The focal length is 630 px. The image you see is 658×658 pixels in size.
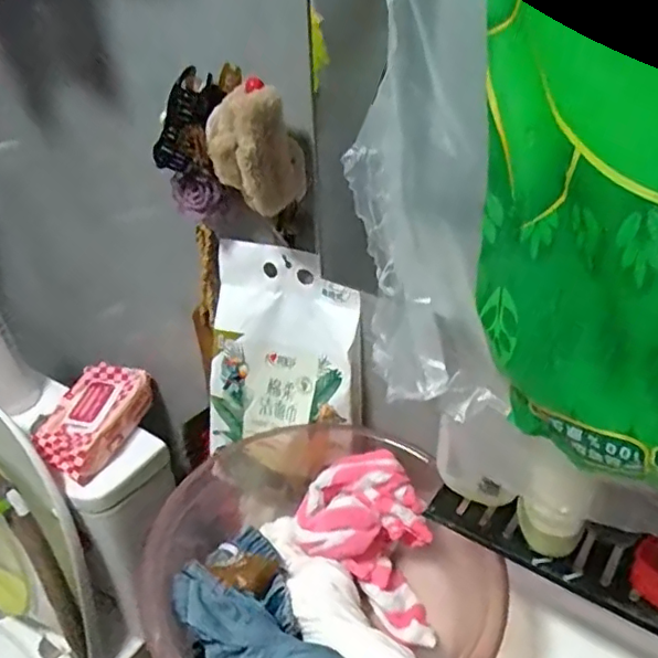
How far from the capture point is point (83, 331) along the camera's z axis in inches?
45.23

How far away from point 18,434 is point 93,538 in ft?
0.812

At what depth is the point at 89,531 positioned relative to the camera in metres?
0.917

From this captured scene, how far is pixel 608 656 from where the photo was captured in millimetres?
637

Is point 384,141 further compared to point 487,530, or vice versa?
point 487,530

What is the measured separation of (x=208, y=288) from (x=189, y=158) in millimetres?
185

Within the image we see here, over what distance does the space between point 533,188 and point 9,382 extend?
0.961 m

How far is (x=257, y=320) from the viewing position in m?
0.722

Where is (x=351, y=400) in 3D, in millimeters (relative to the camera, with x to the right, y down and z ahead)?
(26, 82, 724)

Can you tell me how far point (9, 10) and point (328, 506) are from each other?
66.2 centimetres

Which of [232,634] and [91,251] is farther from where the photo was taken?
[91,251]

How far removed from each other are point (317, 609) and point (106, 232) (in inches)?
29.90

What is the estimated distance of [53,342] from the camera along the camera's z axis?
1.106 meters

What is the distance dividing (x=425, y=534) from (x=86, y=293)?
2.515ft

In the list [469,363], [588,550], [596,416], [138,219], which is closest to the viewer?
[596,416]

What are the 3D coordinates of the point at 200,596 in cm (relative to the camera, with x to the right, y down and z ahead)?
(-12.1, 25.1, 58.9)

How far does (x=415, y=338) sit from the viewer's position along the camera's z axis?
44.9cm

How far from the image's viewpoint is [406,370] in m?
0.458

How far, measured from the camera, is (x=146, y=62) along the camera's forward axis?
0.939 meters

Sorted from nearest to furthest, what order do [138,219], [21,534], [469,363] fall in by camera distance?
[469,363], [21,534], [138,219]

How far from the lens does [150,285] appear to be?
1.214 metres

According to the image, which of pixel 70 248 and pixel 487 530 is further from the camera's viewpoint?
pixel 70 248

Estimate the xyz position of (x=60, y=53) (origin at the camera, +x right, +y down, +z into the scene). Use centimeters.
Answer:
(-35.5, -36.4, 82.9)
